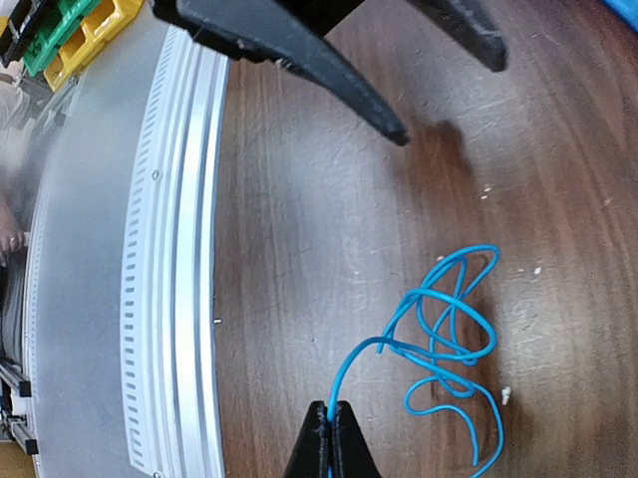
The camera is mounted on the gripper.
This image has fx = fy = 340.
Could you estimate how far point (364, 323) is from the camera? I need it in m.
about 0.175 m

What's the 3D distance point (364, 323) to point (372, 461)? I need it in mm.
about 114 mm

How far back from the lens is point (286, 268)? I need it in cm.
about 20.5 cm

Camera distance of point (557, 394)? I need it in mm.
about 121 mm

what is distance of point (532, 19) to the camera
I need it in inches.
about 6.3 in

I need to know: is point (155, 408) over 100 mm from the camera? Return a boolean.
true

